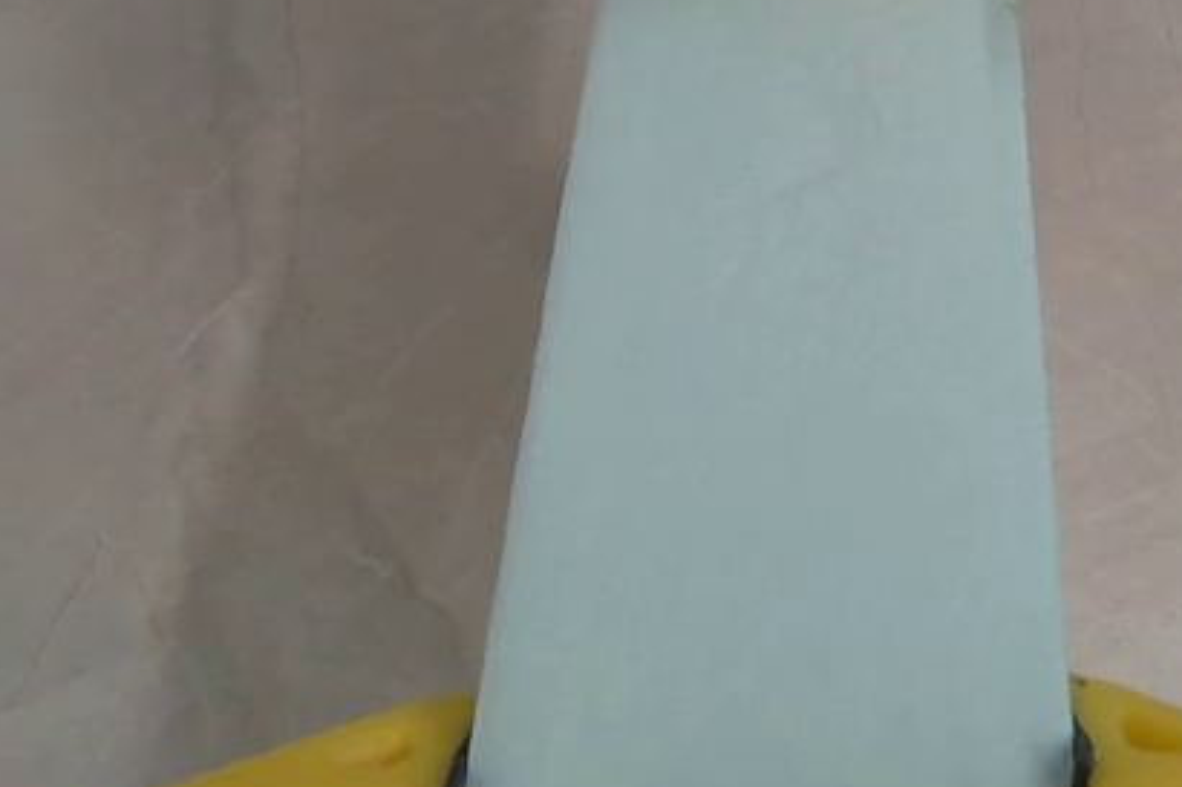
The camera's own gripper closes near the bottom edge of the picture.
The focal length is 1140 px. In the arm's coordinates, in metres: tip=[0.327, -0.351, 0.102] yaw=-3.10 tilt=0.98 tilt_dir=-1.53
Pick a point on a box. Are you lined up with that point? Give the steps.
Box: pixel (776, 353)
Spot straight below the gripper: (754, 754)
Error right in the image ≈ 0.002 m
Error up in the image ≈ 0.027 m
Image right, in the arm's axes = (cos(yaw), sin(yaw)) = (cos(-3.10), sin(-3.10)) = (-0.999, -0.042)
Image up, in the arm's axes = (-sin(yaw), cos(yaw)) = (0.042, -0.999)
Move = error right · image right + error up · image up = 0.002 · (-0.999, -0.042) + 0.027 · (0.042, -0.999) = (-0.001, -0.027) m
New position = tip + move = (0.327, -0.351) + (-0.001, -0.027) = (0.326, -0.378) m
Distance to move = √((-0.001)² + (-0.027)²) = 0.027 m
Lined up (within 0.02 m)? 0.027 ≥ 0.02, so no
